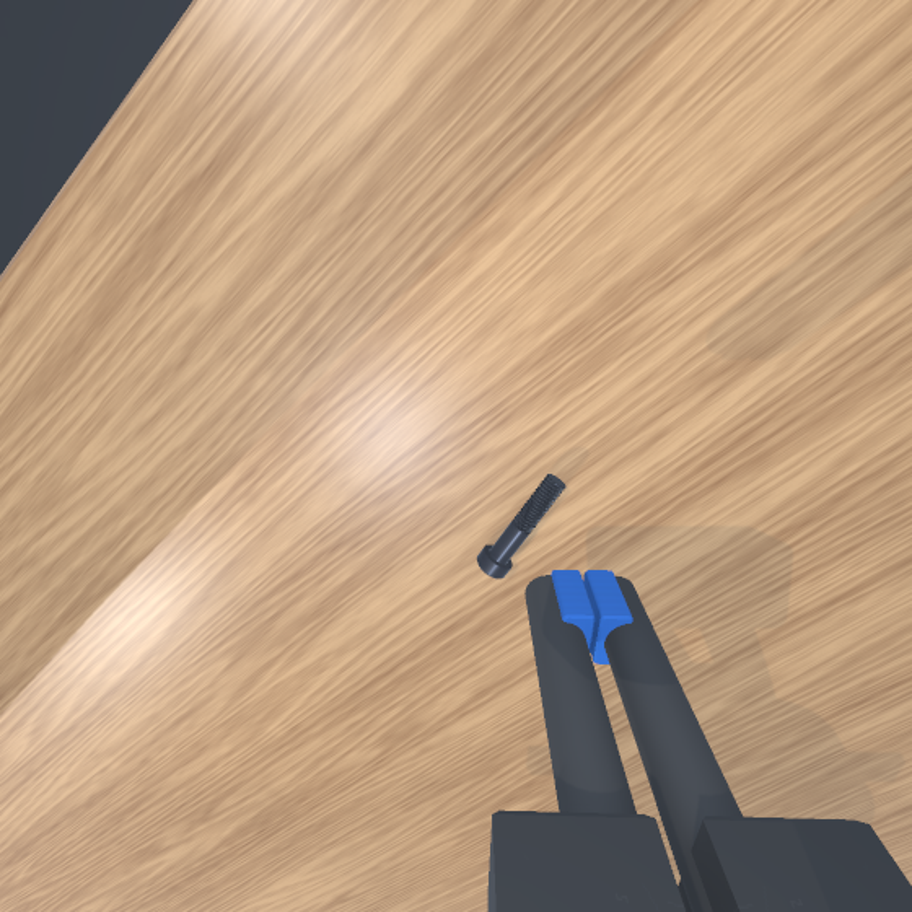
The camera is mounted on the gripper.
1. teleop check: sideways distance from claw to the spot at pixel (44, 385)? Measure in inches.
Left by 7 inches.
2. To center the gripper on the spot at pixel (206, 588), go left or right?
Left.
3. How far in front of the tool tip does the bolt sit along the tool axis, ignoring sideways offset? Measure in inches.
2 inches.
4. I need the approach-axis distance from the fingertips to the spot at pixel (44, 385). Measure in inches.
2 inches.
